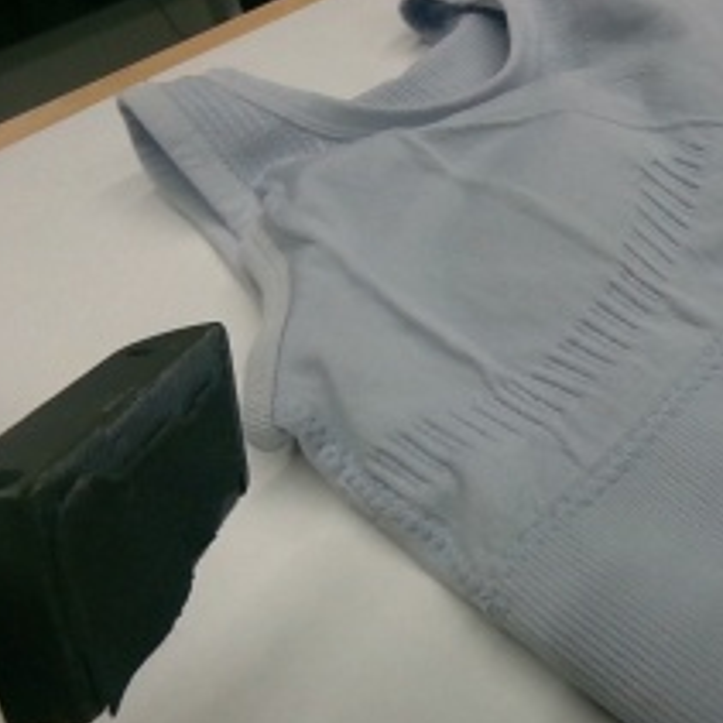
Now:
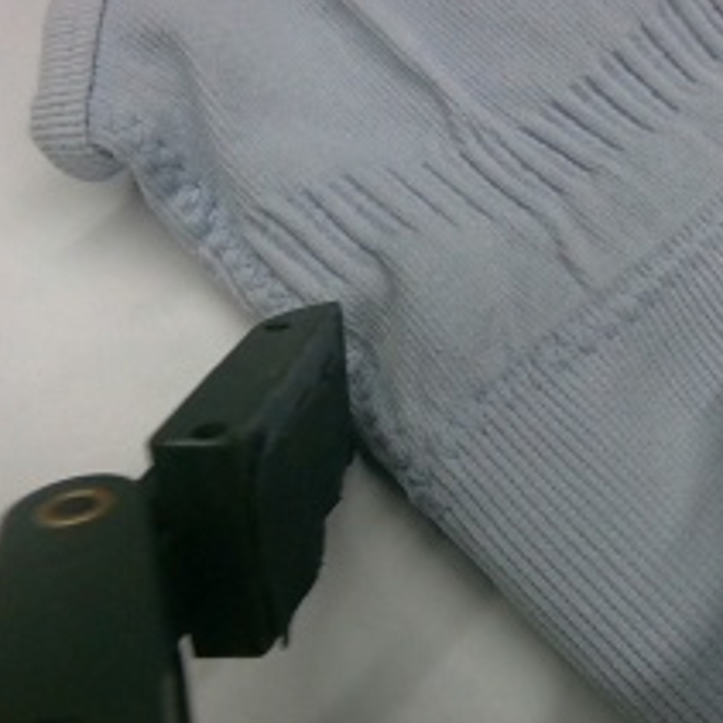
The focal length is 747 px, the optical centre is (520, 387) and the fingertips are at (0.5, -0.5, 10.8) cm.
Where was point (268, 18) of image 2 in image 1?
[372, 337]
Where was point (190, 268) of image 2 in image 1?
[333, 497]
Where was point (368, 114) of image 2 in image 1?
[435, 383]
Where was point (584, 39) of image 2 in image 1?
[562, 317]
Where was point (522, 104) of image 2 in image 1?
[530, 361]
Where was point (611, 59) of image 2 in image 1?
[581, 325]
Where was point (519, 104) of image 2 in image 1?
[528, 362]
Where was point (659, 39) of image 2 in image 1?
[609, 308]
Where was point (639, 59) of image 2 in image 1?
[598, 322]
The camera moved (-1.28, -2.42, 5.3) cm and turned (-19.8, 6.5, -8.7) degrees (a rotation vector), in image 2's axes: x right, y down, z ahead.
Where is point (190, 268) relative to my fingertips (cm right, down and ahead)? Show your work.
Same point in image 1: (333, 497)
Lens distortion: small
Corrected for the turn = (333, 497) rotated by (19.8, -6.5, 8.7) degrees = (240, 198)
Shift in y = 198 - 268 = -70 px
Pixels from centre = 198 - 387 = -189 px
Depth = (focal length * move down - pixels from centre * move ahead) / shift = (747 * (-2.42) - (-189) * 5.3) / (-70) = (-1807.74 - (-1001.7)) / (-70) = -806.04 / (-70) = 11.5 cm
Right of the camera = (x - centre x) * depth / focal length = (190 - 520) * 11.5 / 747 = -5.1 cm
Down from the camera = (y - centre y) * depth / focal length = (268 - 387) * 11.5 / 747 = -1.8 cm
From the fingertips = (right, down, depth) - fingertips = (-5.1, -1.8, 11.5) - (0.5, -0.5, 10.8) = (-5.6, -1.3, 0.7) cm
Between the fingers? no
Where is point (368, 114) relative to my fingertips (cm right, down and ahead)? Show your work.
Same point in image 1: (435, 383)
Lens distortion: small
Corrected for the turn = (435, 383) rotated by (19.8, -6.5, 8.7) degrees = (361, 90)
Shift in y = 90 - 114 = -24 px
Pixels from centre = 90 - 387 = -297 px
Depth = (focal length * move down - pixels from centre * move ahead) / shift = (747 * (-2.42) - (-297) * 5.3) / (-24) = (-1807.74 - (-1574.1)) / (-24) = -233.64 / (-24) = 9.7 cm
Right of the camera = (x - centre x) * depth / focal length = (368 - 520) * 9.7 / 747 = -2.0 cm
Down from the camera = (y - centre y) * depth / focal length = (114 - 387) * 9.7 / 747 = -3.5 cm
From the fingertips = (right, down, depth) - fingertips = (-2.0, -3.5, 9.7) - (0.5, -0.5, 10.8) = (-2.5, -3.0, -1.1) cm
Between the fingers? no
